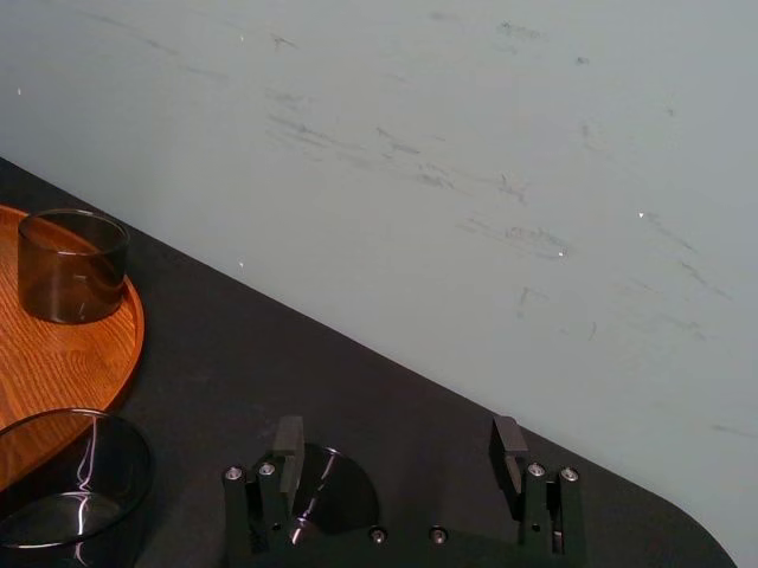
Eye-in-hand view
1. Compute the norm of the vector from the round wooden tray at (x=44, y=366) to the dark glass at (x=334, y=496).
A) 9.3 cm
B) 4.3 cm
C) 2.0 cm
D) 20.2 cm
D) 20.2 cm
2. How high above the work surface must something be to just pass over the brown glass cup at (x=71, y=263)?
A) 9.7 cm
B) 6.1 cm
B) 6.1 cm
